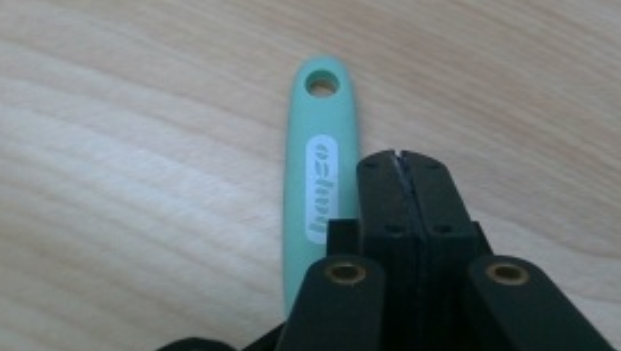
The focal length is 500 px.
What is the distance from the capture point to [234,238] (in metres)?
0.113

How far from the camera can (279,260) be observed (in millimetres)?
111

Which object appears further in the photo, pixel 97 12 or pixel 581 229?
pixel 97 12

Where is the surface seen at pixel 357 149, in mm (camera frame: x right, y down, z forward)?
(10, -6, 106)

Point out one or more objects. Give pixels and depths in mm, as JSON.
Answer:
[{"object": "mint-green handle", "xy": [320, 181], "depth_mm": 97}]

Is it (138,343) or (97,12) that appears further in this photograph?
(97,12)

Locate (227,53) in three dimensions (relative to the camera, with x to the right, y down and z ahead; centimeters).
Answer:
(-2.1, -3.1, 12.8)

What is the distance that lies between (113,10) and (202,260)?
0.072m

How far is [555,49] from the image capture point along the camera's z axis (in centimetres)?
12.5

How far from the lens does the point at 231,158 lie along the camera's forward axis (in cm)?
11.9

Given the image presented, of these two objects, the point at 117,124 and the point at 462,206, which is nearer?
the point at 462,206

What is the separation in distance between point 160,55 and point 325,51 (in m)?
0.042

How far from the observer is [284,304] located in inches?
4.19

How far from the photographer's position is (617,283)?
10.6 centimetres

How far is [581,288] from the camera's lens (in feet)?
0.348

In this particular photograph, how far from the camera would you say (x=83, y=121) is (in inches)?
4.88

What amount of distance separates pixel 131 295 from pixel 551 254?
9.3 centimetres
